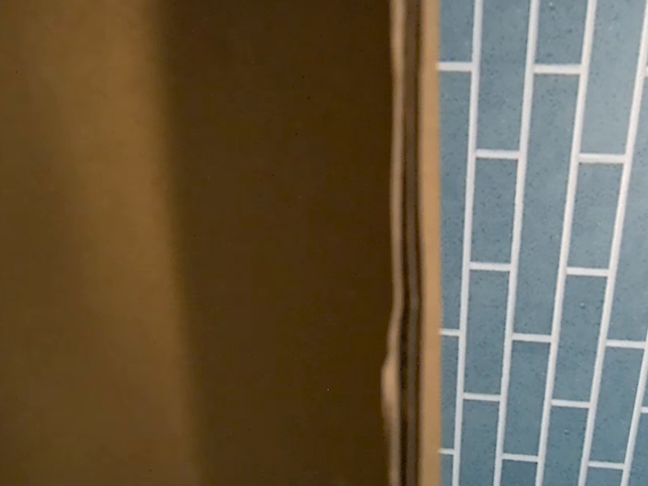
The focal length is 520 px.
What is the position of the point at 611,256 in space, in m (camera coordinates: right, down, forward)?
(0.243, 0.011, 0.407)

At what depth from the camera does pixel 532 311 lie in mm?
443

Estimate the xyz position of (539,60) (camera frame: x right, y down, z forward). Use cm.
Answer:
(16.6, -13.0, 37.5)

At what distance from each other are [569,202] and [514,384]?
171mm

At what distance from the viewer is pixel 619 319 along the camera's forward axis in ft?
1.390

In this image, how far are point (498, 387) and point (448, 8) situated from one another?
1.038 feet

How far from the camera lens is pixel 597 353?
43.9cm

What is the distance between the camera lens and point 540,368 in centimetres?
45.9

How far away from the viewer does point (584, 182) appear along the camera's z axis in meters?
0.395

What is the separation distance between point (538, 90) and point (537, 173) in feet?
0.203

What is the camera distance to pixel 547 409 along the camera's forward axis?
0.471 meters

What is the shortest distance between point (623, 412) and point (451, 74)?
0.329m

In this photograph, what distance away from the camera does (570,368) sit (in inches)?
17.74

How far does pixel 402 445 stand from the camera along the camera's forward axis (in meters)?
0.071

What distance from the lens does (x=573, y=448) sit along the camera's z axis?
477mm

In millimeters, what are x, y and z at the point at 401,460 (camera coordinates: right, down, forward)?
(12, 28, 73)
